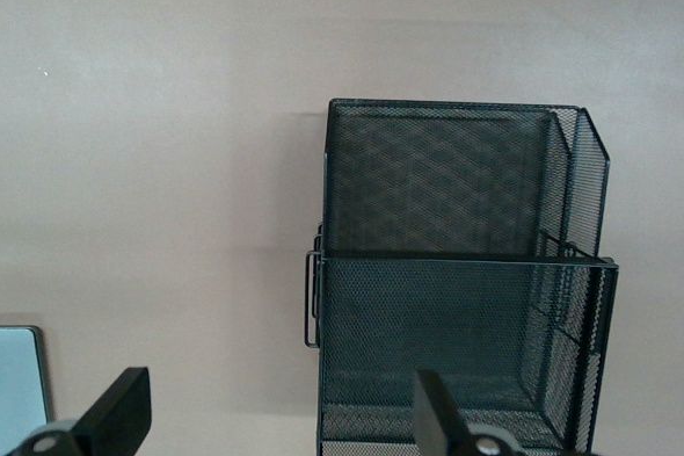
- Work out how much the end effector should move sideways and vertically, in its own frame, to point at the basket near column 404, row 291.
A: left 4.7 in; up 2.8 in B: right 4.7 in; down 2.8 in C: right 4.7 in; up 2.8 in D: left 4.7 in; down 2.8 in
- B
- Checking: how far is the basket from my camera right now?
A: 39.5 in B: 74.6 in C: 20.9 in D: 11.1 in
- C
